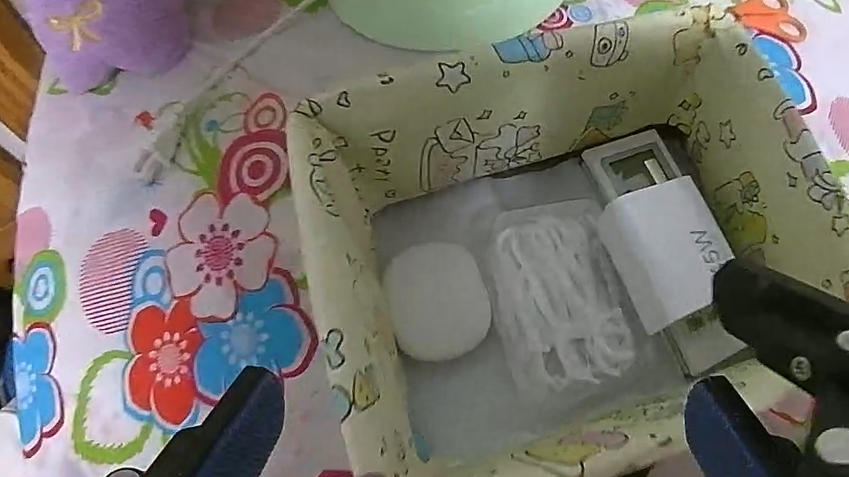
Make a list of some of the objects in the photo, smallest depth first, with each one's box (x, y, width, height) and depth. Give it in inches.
white power adapter: [599, 176, 133, 158], 8.1 in
white cable in bag: [491, 215, 145, 177], 8.9 in

